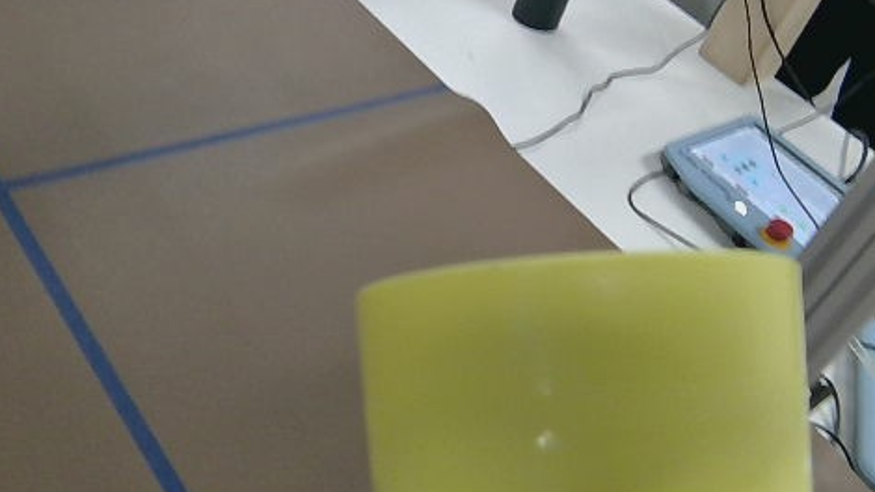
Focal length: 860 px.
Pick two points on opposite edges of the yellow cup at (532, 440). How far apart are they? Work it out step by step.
Real span ≈ 6.2 cm
Edge pixels: (369, 445), (806, 432)
Apparent span = √((806 − 369)² + (445 − 432)²) = 437 px
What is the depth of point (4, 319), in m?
0.499
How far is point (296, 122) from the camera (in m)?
0.721
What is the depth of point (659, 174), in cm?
104.0
